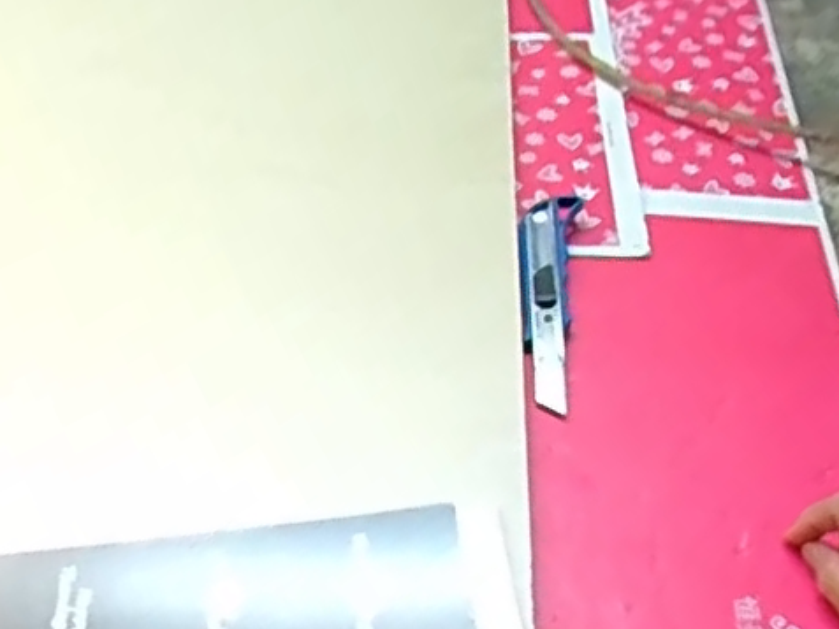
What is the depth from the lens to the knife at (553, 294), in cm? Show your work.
Opposite edges: (554, 197), (538, 407)
Actual size across the line of sight ~ 14.0 cm
Size in the image = sqrt((554 - 538)**2 + (407 - 197)**2) = 211 px
Focal length ~ 1000 px
Depth = focal length * actual size / size in the image = 1000 * 14.0 / 211 = 66.4 cm
